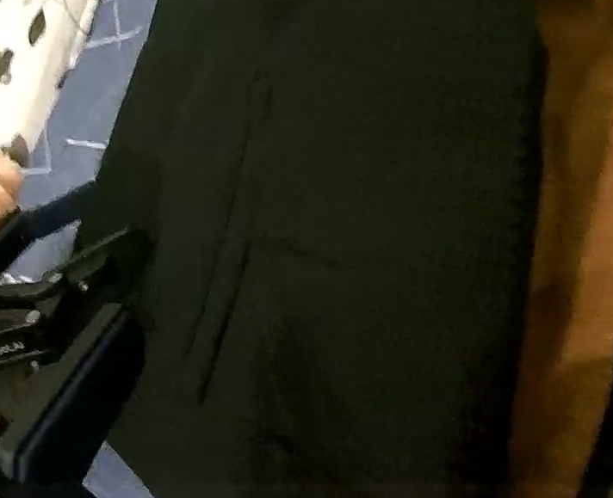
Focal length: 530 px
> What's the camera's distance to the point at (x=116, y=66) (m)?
It's roughly 0.435 metres from the lens.
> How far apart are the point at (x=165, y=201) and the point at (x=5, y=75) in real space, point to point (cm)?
~56.3 centimetres
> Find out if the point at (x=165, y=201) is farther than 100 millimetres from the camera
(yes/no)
yes
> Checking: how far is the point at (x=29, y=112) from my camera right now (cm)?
About 60.6 centimetres.
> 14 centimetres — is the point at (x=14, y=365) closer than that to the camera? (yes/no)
no
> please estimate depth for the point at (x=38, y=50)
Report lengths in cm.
Roughly 60.1 centimetres.
